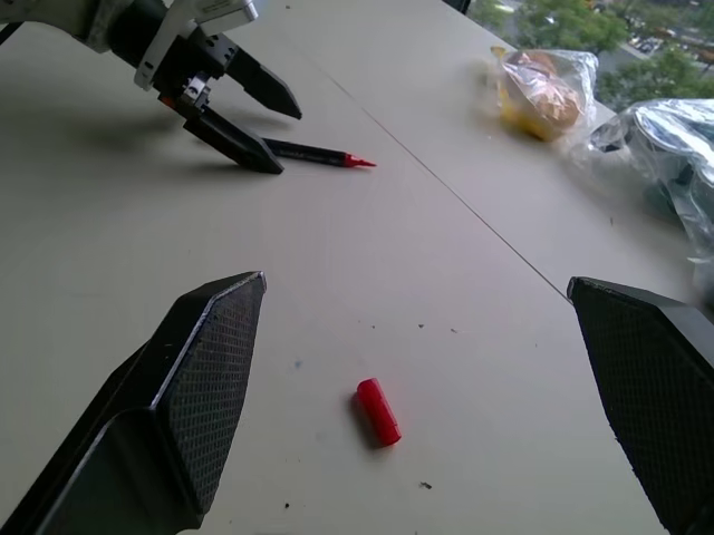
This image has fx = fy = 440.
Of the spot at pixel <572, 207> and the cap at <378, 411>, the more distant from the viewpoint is the spot at pixel <572, 207>.
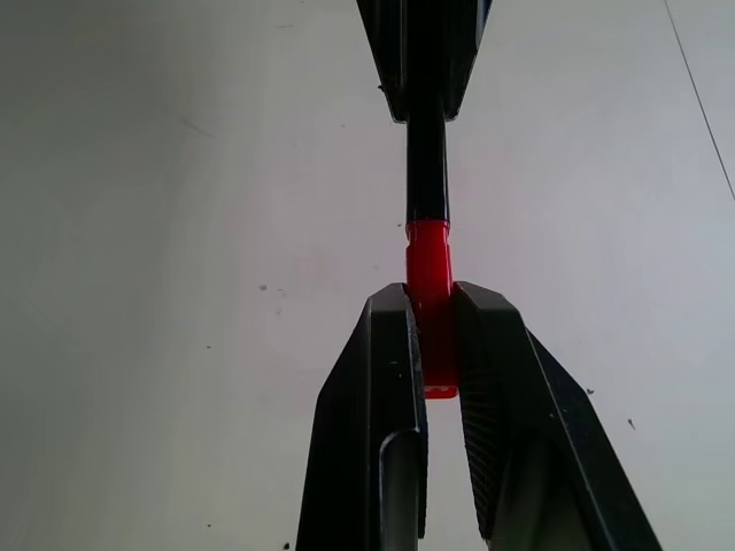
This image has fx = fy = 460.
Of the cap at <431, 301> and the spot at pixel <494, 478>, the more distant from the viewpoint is the cap at <431, 301>.
